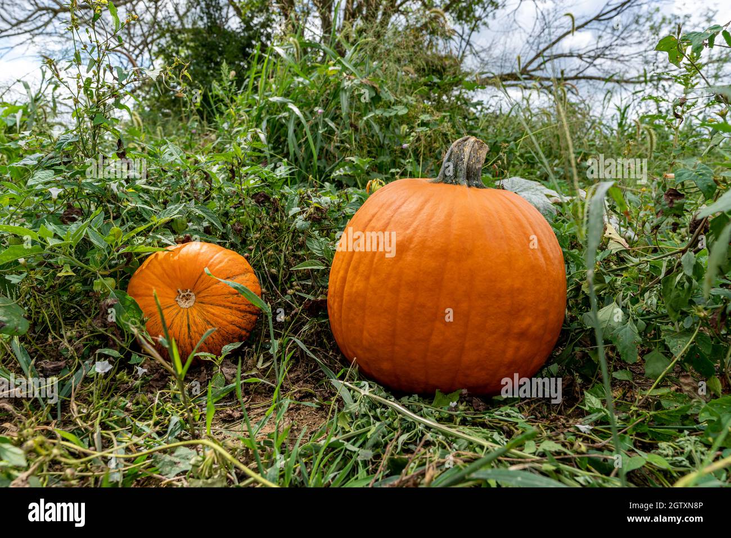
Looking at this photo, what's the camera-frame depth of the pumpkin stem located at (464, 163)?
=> It's roughly 76.3 cm from the lens.
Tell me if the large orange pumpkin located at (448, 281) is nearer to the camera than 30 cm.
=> no
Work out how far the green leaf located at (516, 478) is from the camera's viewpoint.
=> Roughly 44.8 cm from the viewpoint.
